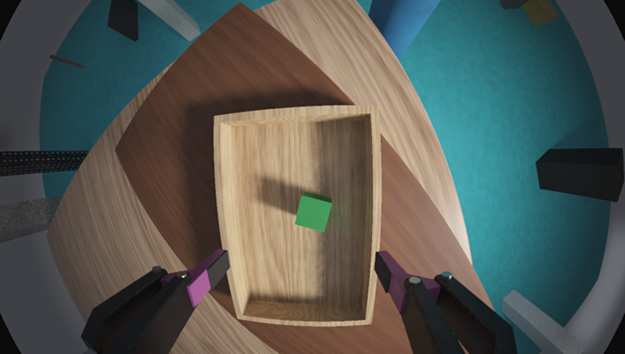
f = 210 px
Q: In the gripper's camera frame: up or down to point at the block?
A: Up.
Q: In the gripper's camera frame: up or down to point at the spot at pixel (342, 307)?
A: Down.
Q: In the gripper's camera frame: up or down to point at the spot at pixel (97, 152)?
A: Up.
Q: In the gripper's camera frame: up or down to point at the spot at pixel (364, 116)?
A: Up.
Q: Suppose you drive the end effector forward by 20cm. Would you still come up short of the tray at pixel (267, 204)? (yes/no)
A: No.
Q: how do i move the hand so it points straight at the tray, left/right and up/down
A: Left: 4.1cm, up: 0.9cm.
